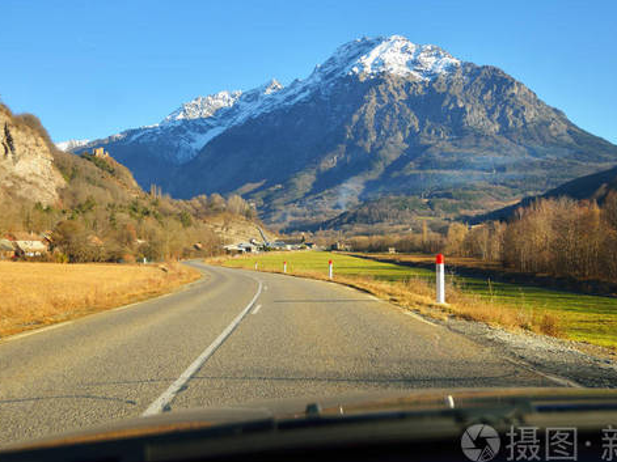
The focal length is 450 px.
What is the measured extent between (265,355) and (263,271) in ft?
161

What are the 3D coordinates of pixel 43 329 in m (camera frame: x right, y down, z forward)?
(-6.26, 2.32, 10.37)

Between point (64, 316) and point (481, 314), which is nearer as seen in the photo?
point (481, 314)

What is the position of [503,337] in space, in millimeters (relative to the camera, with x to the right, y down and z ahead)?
(3646, 1989, 8566)

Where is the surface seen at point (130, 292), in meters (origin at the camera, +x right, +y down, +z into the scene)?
(-8.82, 3.05, 21.82)

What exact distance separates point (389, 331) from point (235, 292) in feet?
44.7

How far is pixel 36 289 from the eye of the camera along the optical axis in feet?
60.6

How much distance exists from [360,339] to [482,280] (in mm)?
52909

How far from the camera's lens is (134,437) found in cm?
193

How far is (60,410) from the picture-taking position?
425 cm

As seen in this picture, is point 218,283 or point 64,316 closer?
point 64,316

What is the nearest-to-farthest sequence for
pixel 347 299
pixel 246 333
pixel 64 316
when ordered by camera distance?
pixel 246 333 < pixel 64 316 < pixel 347 299

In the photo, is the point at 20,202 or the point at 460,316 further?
the point at 20,202

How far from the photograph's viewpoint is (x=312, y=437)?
74.8 inches

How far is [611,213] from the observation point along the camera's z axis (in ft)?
166

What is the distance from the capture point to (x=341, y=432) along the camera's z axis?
6.40 feet

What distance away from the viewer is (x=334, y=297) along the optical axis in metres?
17.9

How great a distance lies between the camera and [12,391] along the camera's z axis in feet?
16.3

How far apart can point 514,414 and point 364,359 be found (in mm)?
4422

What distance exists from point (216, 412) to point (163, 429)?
0.43 meters

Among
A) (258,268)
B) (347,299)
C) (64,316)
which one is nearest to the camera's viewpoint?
(64,316)

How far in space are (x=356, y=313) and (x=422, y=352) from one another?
18.5ft

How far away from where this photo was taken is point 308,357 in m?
6.68
